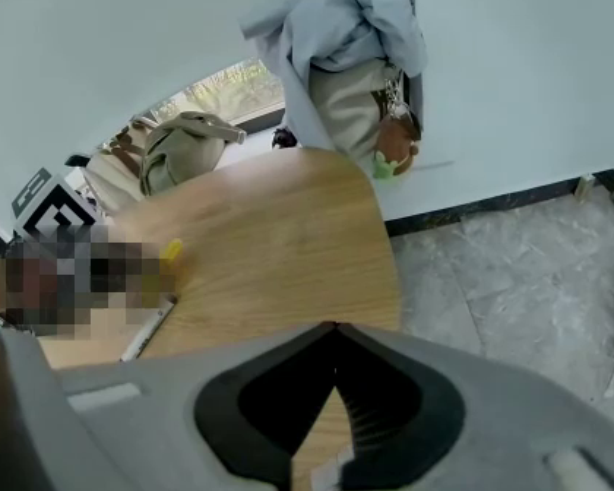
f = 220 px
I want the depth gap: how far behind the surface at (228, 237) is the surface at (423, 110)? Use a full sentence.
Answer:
The range offset of the surface at (423, 110) beyond the surface at (228, 237) is 5.4 centimetres.
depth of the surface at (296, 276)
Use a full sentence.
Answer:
Along the camera's viewing axis, the surface at (296, 276) is 22.9 centimetres out.
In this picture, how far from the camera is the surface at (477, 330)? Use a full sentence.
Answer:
The surface at (477, 330) appears at a camera distance of 46.2 centimetres.
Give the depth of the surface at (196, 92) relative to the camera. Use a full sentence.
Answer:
The surface at (196, 92) lies at roughly 78.1 centimetres from the camera.
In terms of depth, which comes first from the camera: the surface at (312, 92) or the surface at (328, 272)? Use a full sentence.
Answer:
Checking the surface at (312, 92) against the surface at (328, 272), the one with less depth is the surface at (328, 272).
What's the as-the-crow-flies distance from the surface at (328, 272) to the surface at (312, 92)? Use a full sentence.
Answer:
The straight-line distance between the surface at (328, 272) and the surface at (312, 92) is 28.4 centimetres.
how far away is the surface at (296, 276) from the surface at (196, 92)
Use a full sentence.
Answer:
The straight-line distance between the surface at (196, 92) and the surface at (296, 276) is 99.2 centimetres.
